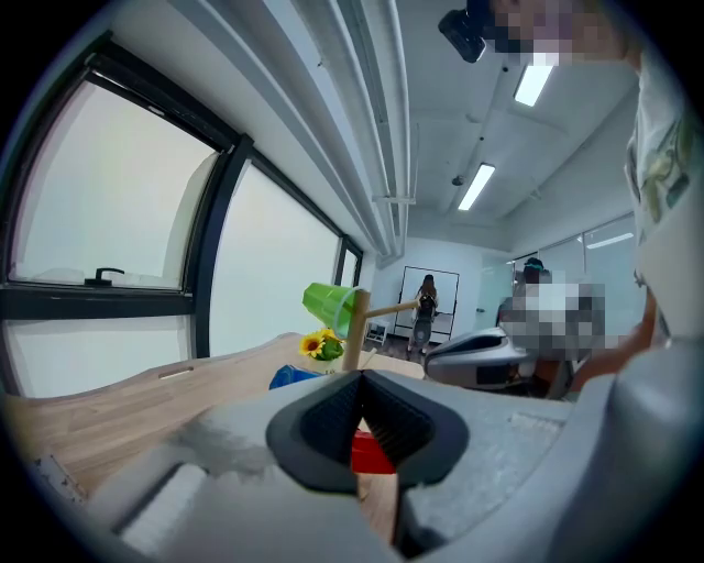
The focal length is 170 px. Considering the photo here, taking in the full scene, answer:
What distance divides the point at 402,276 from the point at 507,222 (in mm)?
3086

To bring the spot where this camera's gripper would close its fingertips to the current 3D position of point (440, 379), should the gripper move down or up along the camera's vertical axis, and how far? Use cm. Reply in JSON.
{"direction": "down", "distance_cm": 3.9}

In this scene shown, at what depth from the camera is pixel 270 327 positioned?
117.3cm

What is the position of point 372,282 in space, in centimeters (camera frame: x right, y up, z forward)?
(28.0, 6.7, 302.4)

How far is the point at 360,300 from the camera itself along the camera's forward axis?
0.203 meters

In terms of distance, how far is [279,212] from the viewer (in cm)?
111.1

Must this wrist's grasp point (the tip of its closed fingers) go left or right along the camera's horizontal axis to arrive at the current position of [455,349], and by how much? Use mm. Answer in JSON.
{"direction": "right", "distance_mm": 103}

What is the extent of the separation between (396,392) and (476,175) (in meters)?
2.719

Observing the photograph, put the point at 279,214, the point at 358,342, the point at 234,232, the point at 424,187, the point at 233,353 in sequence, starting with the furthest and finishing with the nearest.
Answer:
the point at 424,187 → the point at 279,214 → the point at 234,232 → the point at 233,353 → the point at 358,342

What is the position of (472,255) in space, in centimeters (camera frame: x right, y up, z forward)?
(259.3, 67.9, 328.0)

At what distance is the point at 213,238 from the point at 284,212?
2.092 feet

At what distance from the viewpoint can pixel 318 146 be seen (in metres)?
0.858

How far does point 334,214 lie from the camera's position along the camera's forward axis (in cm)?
160.9

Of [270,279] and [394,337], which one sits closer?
[270,279]

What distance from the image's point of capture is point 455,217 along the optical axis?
3.402m

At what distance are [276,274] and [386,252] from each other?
8.888ft

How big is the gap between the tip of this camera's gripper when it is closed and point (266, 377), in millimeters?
535

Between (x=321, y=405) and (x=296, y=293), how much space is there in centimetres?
148.7

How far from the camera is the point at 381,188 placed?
1.365 m

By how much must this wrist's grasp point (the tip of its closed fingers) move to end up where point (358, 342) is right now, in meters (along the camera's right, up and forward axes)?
(-0.007, -0.019, 0.094)

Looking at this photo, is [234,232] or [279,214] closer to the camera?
[234,232]

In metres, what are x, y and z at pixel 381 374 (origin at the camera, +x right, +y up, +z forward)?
(0.016, -0.059, 0.102)

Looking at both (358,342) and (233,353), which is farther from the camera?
(233,353)

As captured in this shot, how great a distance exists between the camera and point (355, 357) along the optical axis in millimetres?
203

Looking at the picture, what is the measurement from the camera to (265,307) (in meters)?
1.116

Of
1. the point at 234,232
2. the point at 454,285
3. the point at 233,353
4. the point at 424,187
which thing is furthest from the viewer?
the point at 454,285

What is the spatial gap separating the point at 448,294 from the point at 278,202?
3.426 m
